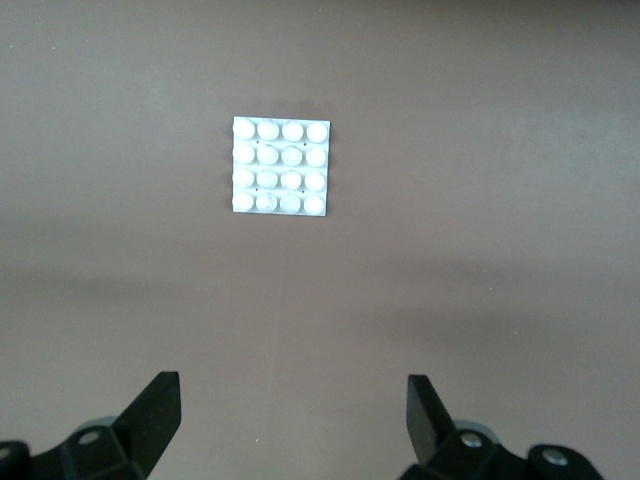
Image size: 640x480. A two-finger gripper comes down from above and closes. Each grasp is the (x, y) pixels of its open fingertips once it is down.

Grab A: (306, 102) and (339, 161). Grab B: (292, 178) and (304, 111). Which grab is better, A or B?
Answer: B

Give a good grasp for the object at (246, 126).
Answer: [[284, 114], [285, 173]]

